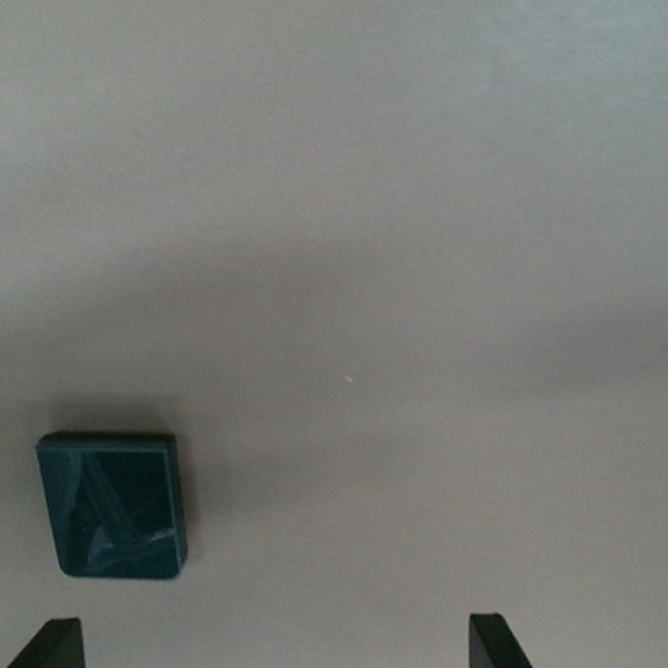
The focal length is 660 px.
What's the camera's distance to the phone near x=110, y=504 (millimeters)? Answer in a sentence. The distance from the camera to the phone near x=110, y=504 is 345 millimeters.
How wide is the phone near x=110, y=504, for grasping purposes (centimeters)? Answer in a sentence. The span of the phone near x=110, y=504 from edge to edge is 7.2 centimeters.
